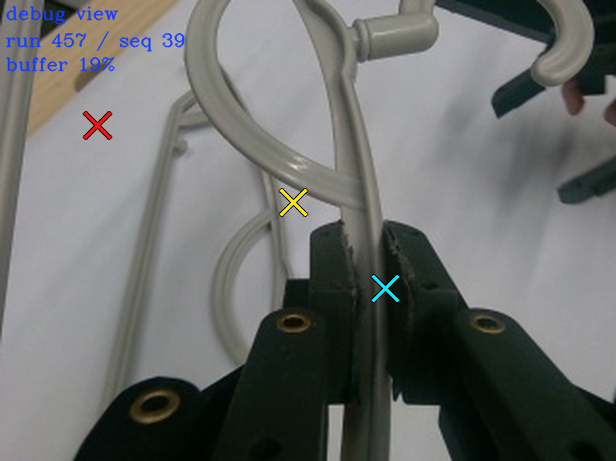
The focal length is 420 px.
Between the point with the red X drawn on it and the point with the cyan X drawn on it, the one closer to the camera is the point with the cyan X drawn on it.
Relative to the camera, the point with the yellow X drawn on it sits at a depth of 0.321 m.
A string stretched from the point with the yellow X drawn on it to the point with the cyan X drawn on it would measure 0.237 m.
